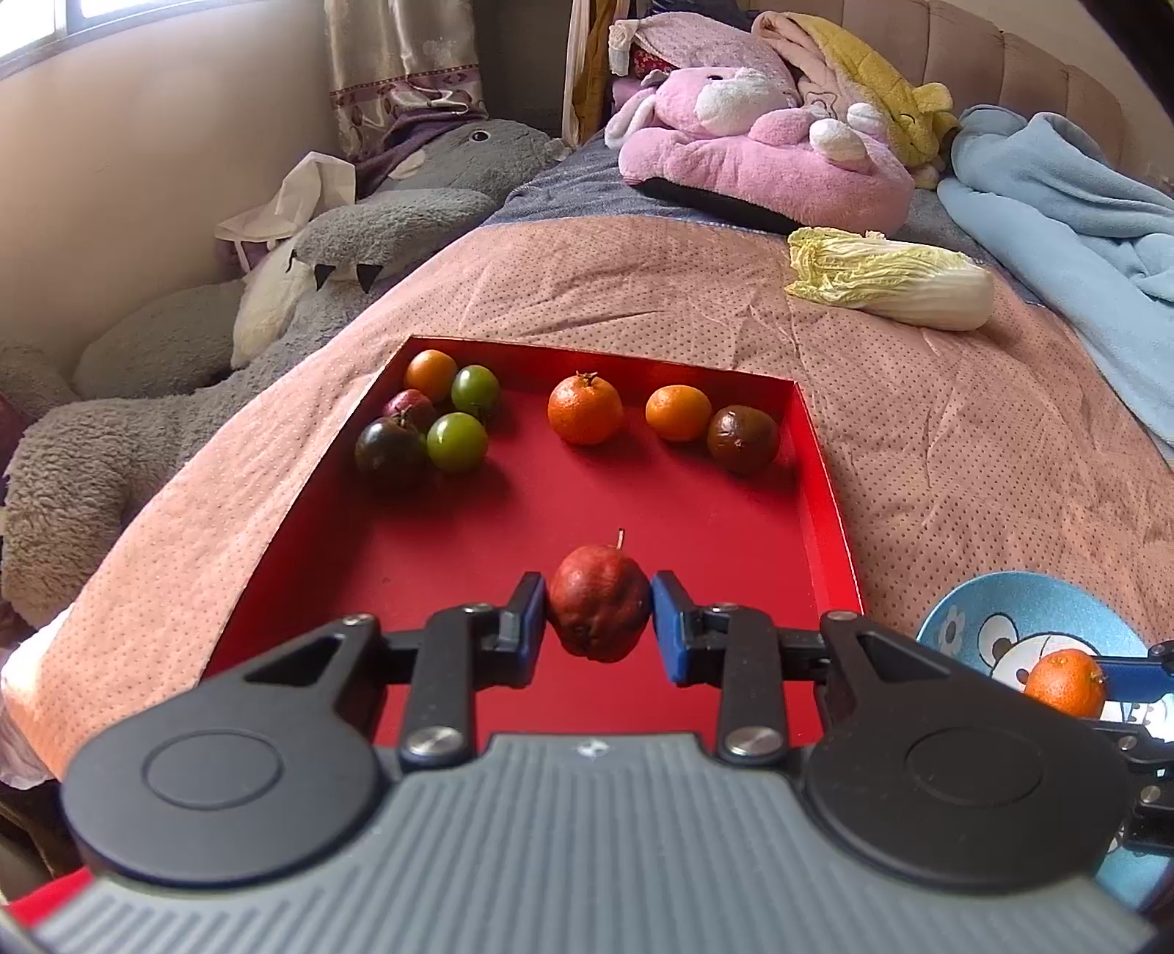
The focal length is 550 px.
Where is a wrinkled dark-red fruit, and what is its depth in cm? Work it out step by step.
Location: (600, 613)
Opposite edges: (599, 545), (599, 662)
Apparent size = 662 - 545 = 117 px
Real size ≈ 3.1 cm
Distance = focal length * real size / apparent size = 550 * 3.1 / 117 = 14.6 cm
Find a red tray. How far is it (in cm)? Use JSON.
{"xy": [825, 505], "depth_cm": 24.2}
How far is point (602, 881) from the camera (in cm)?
4.0
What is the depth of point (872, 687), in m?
0.07
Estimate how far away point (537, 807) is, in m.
0.05
